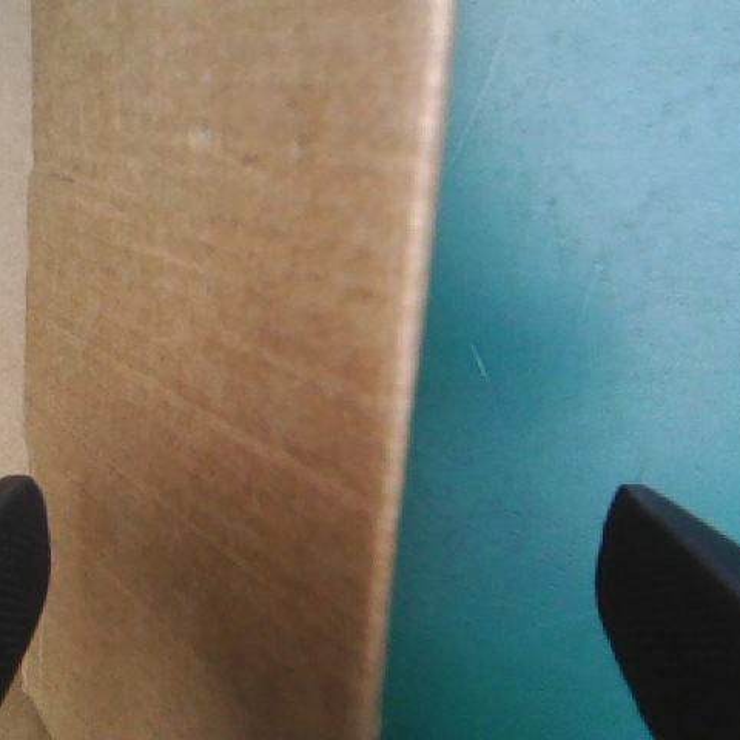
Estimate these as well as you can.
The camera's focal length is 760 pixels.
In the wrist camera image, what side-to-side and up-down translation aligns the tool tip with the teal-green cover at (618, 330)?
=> 0.070 m to the right, 0.010 m up.
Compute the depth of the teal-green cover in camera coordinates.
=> 0.182 m.
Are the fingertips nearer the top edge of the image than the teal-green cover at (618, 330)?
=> No.
